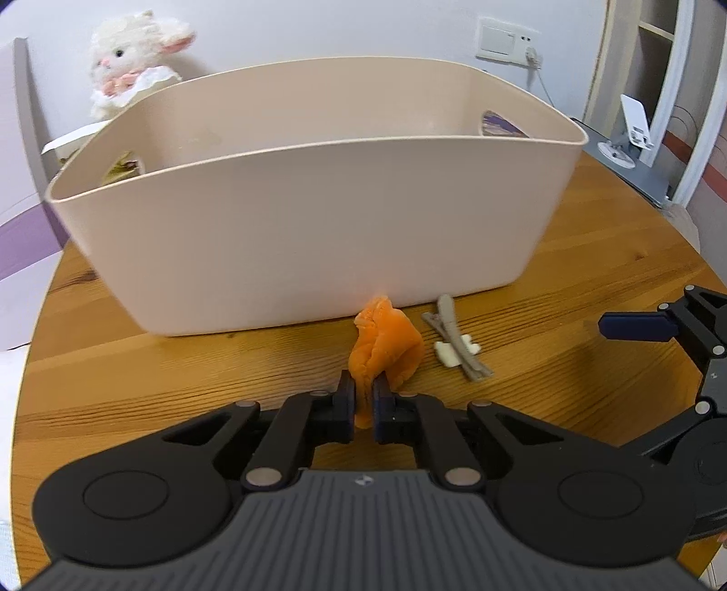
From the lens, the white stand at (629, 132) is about 44.8 centimeters away.
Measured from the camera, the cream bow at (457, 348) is 18.8 centimeters away.
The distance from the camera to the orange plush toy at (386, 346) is 15.4 centimeters.
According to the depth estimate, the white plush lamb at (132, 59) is 26.5 centimeters from the camera.
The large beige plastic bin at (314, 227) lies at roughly 13.8 centimeters from the camera.
